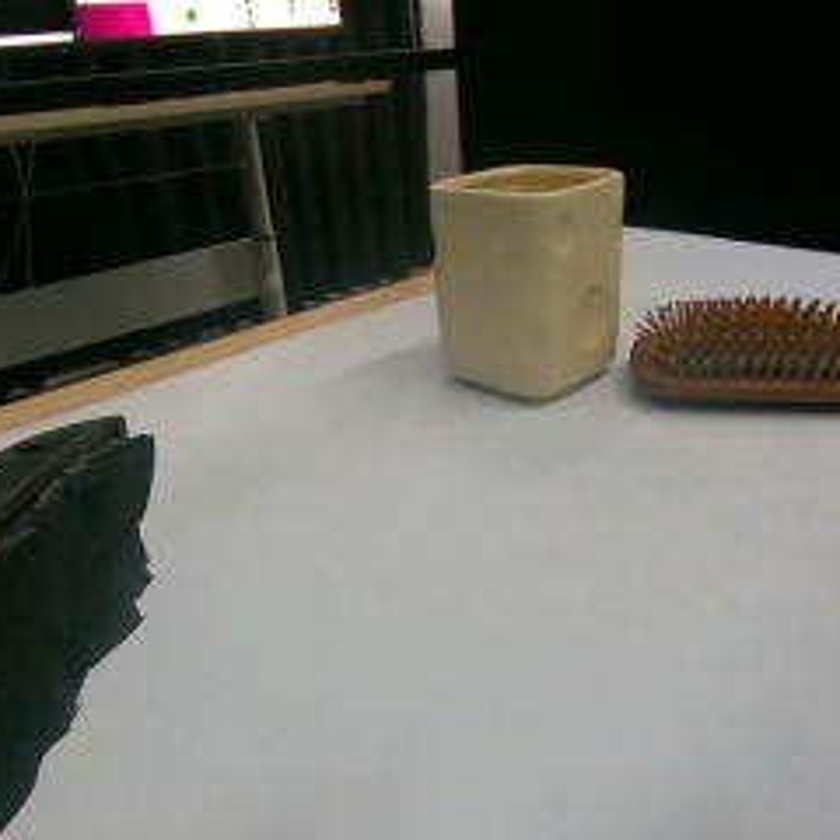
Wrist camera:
Which horizontal direction does the cup at (530, 274) take toward the hairbrush at (820, 351) in this image, right or left? Answer: right
The cup at (530, 274) narrower than 20 cm? Reply YES or NO. Answer: YES
